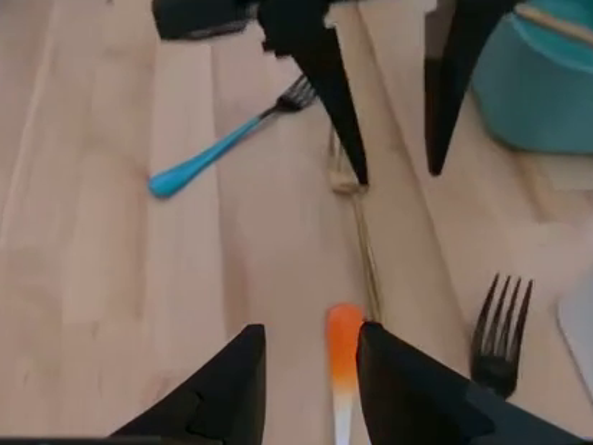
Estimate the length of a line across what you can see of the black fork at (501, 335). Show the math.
Real size ≈ 2.7 cm
Edges: (475, 331), (521, 339)
Apparent size = √((521 - 475)² + (339 - 331)²) = 47 px
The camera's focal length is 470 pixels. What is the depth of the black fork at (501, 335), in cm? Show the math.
Depth = focal length × real size / apparent size = 470 × 2.7 / 47 = 27.0 cm
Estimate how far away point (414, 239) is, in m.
0.300
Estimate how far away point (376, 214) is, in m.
0.308
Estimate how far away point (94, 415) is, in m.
0.238
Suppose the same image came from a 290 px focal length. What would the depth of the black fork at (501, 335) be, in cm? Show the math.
Depth = focal length × real size / apparent size = 290 × 2.7 / 47 = 16.7 cm
